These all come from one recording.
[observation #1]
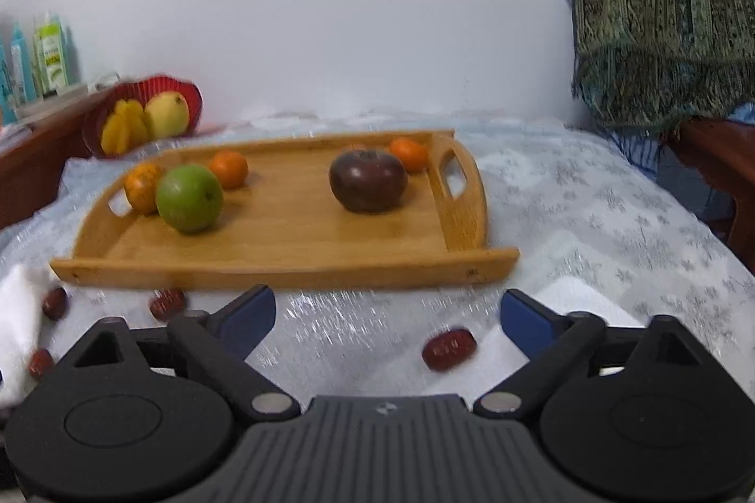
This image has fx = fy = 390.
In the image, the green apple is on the left.
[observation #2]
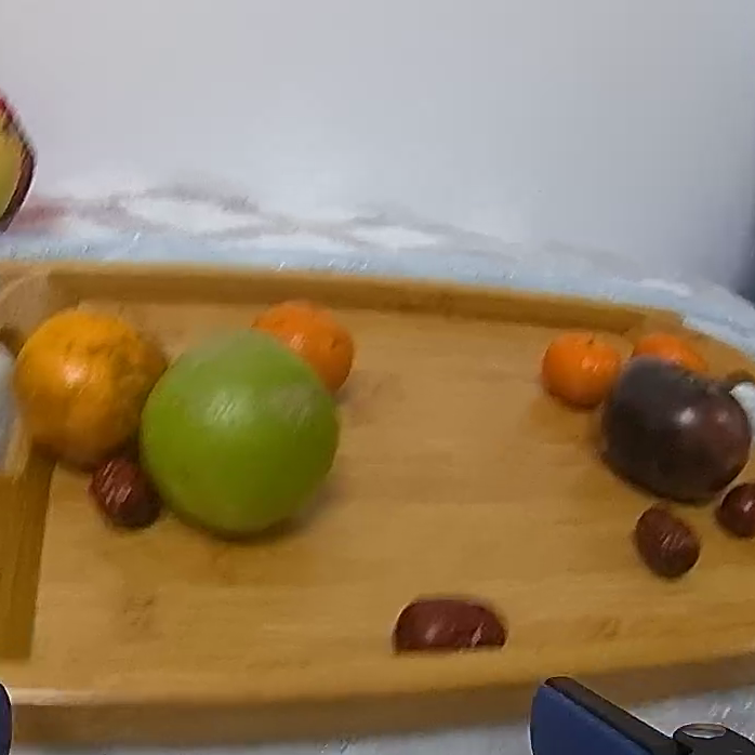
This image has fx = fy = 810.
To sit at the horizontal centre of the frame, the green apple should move right.
